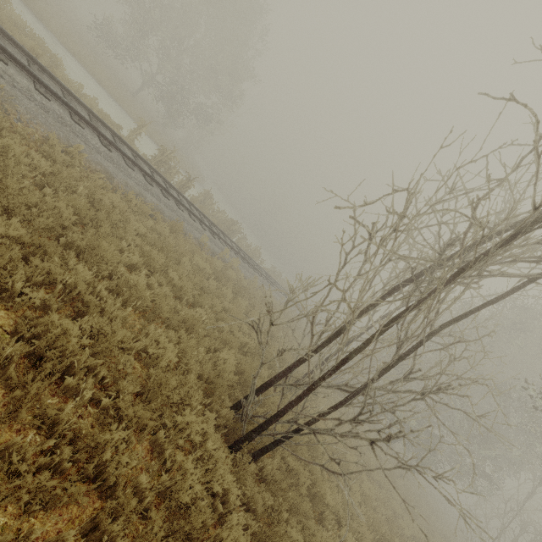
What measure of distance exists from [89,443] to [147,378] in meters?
1.72

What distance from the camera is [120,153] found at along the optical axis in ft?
32.3

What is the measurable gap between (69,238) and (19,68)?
5744 mm

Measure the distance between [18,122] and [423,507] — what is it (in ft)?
92.4

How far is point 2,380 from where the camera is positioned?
9.75ft

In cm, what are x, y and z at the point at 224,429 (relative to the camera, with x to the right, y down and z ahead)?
(-97, 332, 567)

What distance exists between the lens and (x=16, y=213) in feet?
14.4

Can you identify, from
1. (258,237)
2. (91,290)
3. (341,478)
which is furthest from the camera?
(258,237)

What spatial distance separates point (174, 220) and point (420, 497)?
2431 centimetres

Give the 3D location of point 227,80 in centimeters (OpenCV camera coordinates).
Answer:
(-451, -1975, 2803)

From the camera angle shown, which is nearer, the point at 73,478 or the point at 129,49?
the point at 73,478

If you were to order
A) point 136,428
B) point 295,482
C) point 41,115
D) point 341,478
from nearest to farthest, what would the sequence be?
point 136,428 → point 295,482 → point 41,115 → point 341,478

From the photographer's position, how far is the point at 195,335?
6.50 meters

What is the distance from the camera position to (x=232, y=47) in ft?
91.2

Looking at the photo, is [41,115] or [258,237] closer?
[41,115]

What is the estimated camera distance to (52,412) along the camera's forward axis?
2830mm

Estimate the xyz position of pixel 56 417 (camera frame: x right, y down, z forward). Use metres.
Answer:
(-2.39, 1.63, 3.02)

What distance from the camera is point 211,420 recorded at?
16.9ft

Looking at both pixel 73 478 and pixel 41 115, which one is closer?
pixel 73 478

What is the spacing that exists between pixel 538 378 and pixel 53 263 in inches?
1220

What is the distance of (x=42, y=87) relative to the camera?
7520 mm

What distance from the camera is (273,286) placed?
24.8m
